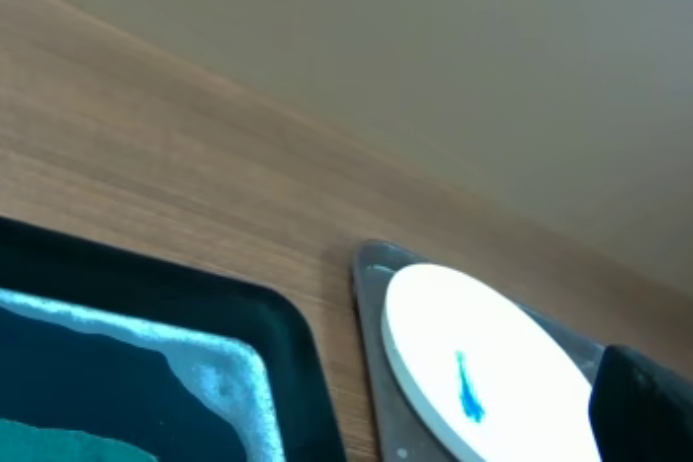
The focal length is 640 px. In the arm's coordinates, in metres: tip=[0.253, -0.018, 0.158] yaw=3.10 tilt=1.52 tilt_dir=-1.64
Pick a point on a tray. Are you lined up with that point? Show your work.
Tray: pixel (376, 293)
Spot straight below the gripper: below the picture
Error right in the picture: about 0.177 m
Error up in the picture: about 0.281 m
Picture right, in the arm's axes = (cos(yaw), sin(yaw)) = (cos(3.10), sin(3.10)) = (-0.999, 0.042)
Picture up, in the arm's axes = (-sin(yaw), cos(yaw)) = (-0.042, -0.999)
Move = error right * picture right + error up * picture up = 0.177 * (-0.999, 0.042) + 0.281 * (-0.042, -0.999) = (-0.189, -0.273) m
Target = tip + move = (0.253, -0.018) + (-0.189, -0.273) = (0.064, -0.291) m
Length of the move = sqrt((-0.189)^2 + (-0.273)^2) = 0.332 m
Lined up (within 0.02 m)? 0.332 >= 0.02, so no
